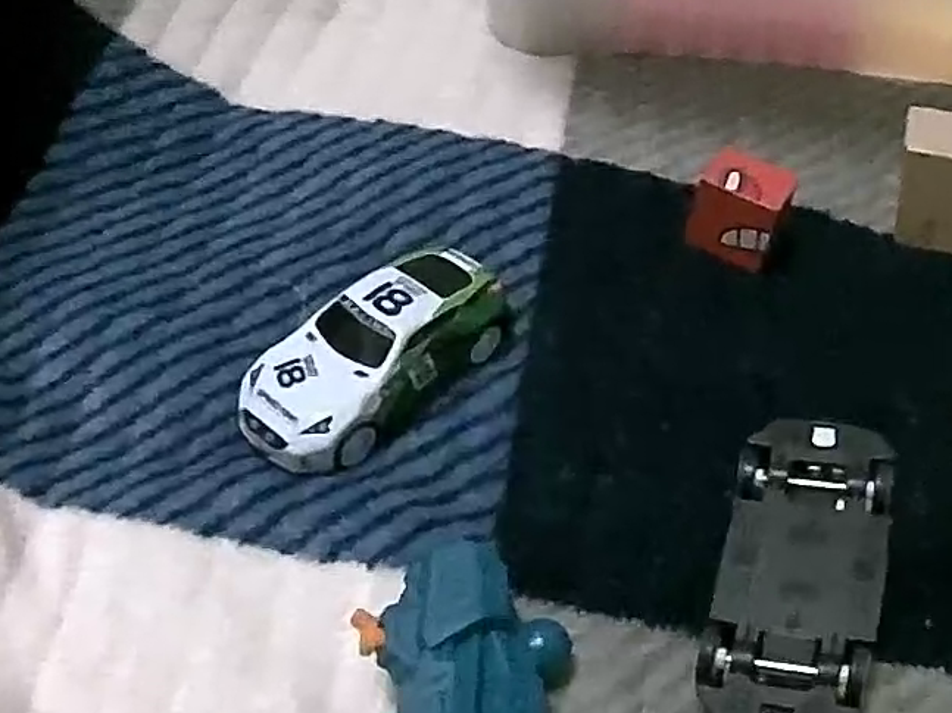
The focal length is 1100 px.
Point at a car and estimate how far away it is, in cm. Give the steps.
Pixel: (421, 318)
Opposite edges: (327, 303), (414, 412)
Size in the image = sqrt((414 - 327)^2 + (412 - 303)^2) = 139 px
Real size: about 2.9 cm
Distance = focal length * real size / size in the image = 1100 * 2.9 / 139 = 22.9 cm
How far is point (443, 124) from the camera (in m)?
0.279
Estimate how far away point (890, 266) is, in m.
0.252
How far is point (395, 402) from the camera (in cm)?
21.8
